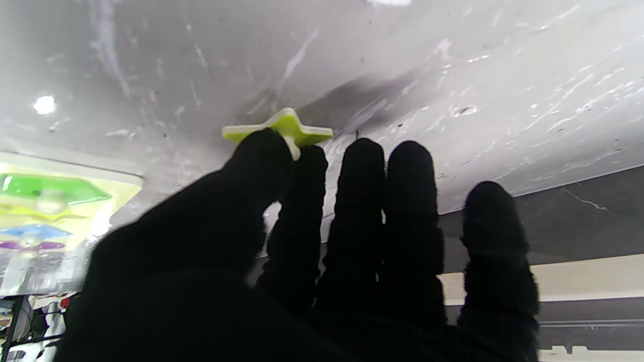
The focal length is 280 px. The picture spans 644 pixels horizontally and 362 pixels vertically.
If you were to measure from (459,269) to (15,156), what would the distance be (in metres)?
0.411

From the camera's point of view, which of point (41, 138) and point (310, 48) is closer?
point (310, 48)

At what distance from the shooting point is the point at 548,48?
10.3cm

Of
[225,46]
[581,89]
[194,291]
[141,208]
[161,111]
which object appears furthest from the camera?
[141,208]

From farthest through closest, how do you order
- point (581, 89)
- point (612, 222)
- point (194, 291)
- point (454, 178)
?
point (612, 222) > point (454, 178) > point (581, 89) > point (194, 291)

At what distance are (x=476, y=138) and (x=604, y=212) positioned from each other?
0.749ft

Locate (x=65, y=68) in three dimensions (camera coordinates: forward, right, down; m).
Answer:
(0.086, -0.082, -0.034)

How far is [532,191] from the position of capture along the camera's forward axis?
0.314 meters

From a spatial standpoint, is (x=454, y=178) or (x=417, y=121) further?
(x=454, y=178)

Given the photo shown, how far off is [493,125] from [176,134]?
0.171 metres

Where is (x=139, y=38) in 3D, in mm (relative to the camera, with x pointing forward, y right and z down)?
(79, -54, -40)

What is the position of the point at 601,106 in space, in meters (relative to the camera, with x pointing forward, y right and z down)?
(0.154, 0.158, -0.040)

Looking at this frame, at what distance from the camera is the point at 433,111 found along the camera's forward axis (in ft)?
0.450

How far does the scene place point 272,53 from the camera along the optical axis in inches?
3.57

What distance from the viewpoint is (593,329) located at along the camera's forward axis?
0.274 metres

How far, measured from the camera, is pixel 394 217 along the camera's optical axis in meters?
0.103

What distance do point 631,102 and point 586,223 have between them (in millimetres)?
189

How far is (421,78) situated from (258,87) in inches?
2.57

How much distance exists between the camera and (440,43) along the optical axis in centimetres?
9.5

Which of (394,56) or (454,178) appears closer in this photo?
(394,56)

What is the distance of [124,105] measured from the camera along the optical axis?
0.105 meters

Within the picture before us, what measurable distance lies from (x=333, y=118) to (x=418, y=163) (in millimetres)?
47

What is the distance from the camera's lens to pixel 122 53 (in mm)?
83
